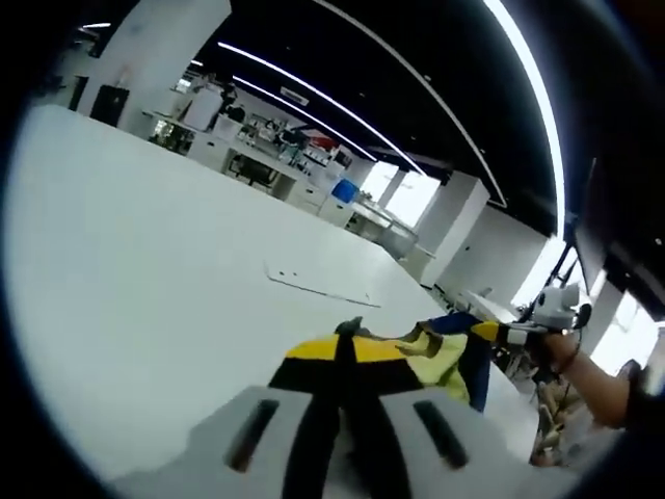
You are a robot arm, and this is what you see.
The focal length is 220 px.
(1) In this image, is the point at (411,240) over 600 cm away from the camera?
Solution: No
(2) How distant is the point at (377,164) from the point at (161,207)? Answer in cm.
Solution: 625.4 cm
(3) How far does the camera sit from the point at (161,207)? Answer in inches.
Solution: 13.2 in
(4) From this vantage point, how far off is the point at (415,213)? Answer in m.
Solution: 5.602 m
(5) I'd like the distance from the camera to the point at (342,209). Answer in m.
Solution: 2.562 m
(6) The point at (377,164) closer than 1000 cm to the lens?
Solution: Yes
